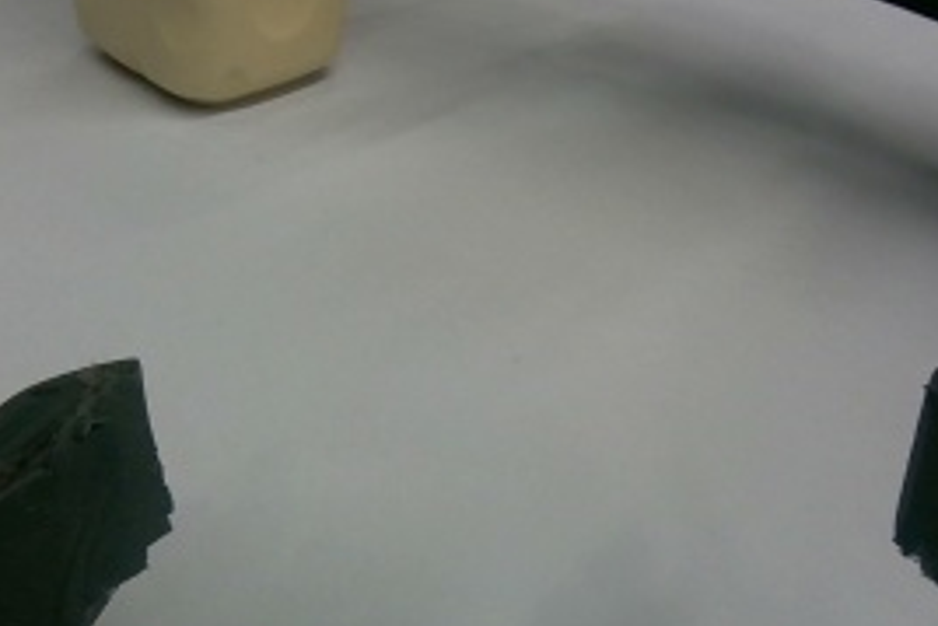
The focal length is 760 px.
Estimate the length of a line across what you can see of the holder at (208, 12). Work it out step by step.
Physical size ~ 9.8 cm
Opposite edges: (78, 24), (341, 24)
Size in pixels = 341 - 78 = 263 px
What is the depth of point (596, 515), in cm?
18.3
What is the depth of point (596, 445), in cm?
19.9
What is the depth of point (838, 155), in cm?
34.1
